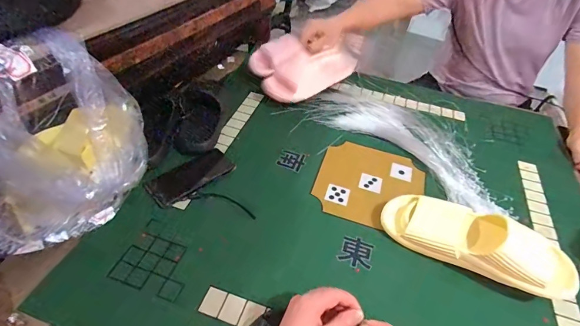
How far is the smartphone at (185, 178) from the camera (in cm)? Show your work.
Edge pixels: (152, 197), (228, 158)
Physical span parallel to the image plane ~ 16.4 cm
Span in pixels = sqrt((228 - 152)**2 + (197 - 158)**2) = 85 px
Focal length ~ 340 px
Distance = focal length * physical span / span in pixels = 340 * 16.4 / 85 = 65.6 cm
